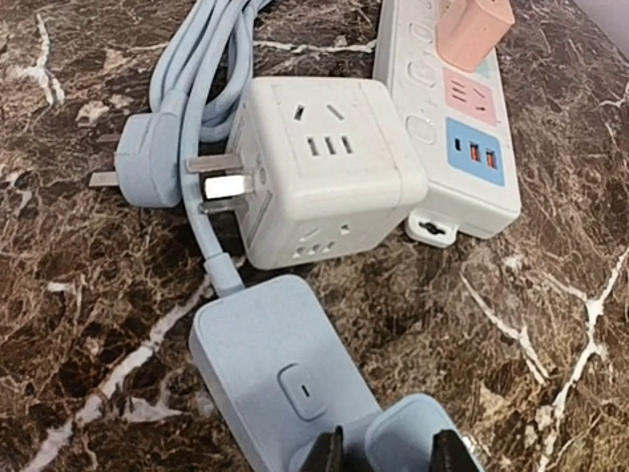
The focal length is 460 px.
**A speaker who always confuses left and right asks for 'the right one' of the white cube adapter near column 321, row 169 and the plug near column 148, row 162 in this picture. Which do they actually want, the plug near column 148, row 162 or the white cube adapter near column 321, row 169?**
the plug

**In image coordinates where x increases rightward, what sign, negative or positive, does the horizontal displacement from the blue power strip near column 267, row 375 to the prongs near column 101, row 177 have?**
negative

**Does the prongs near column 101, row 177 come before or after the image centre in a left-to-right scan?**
before

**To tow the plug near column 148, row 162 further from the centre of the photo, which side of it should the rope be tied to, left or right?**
left

